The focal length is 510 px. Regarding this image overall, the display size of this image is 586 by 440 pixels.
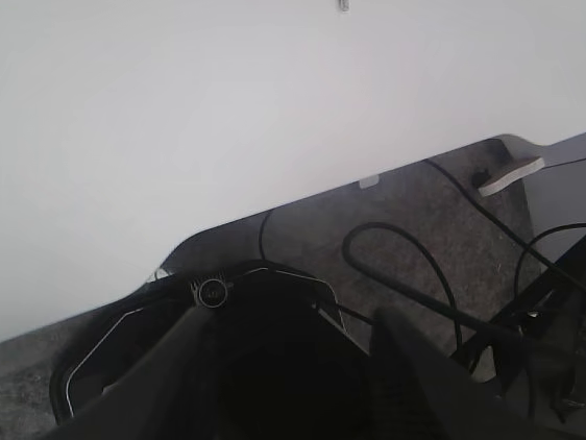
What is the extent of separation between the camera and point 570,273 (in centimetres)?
50.5

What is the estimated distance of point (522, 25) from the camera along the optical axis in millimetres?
501

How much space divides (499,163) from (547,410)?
3.767 feet

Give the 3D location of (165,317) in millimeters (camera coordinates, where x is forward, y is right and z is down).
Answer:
(893, -222, 169)

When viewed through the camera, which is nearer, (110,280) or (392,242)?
(110,280)

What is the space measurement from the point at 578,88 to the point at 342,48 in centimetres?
28.1

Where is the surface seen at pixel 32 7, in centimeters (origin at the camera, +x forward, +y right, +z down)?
(30.9, -15.8, -12.9)

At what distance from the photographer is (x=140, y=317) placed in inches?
34.52

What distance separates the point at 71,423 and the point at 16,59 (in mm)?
292

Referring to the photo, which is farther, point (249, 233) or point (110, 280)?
point (249, 233)

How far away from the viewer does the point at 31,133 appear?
303 millimetres

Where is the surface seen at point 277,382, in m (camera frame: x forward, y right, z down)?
(0.678, -0.020, 0.212)

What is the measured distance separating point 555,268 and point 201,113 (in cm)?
37.6

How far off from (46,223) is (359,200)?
1021 millimetres

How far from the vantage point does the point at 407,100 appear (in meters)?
0.43

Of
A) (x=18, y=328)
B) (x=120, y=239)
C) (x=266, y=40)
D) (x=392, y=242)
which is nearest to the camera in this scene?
(x=18, y=328)

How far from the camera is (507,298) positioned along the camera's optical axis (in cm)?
145.7

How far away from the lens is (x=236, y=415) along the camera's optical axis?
636 mm

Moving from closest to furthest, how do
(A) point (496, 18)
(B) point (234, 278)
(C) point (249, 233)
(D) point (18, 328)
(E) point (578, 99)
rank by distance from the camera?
(D) point (18, 328) → (A) point (496, 18) → (E) point (578, 99) → (B) point (234, 278) → (C) point (249, 233)

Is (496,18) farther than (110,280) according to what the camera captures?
Yes

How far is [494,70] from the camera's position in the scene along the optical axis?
0.48m

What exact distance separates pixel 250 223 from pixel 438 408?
3.483ft

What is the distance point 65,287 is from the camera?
30.4cm
